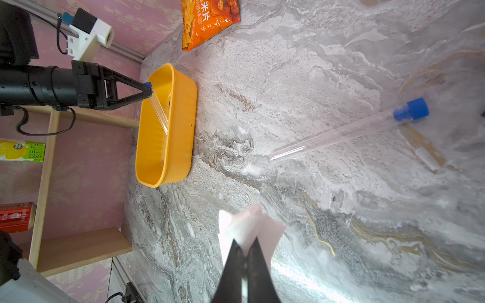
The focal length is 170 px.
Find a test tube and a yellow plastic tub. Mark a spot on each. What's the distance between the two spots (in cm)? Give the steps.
Test tube: at (413, 110), depth ≈ 14.3 cm
Yellow plastic tub: at (152, 169), depth ≈ 43.0 cm
Gap across the image ≈ 38.0 cm
Depth gap = 43.0 − 14.3 = 28.7 cm
Straight-line distance = √(gap across the image² + depth gap²) = √(38.0² + 28.7²) = 47.6 cm
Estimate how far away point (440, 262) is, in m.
0.134
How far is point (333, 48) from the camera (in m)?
0.205
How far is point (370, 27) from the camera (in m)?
0.181
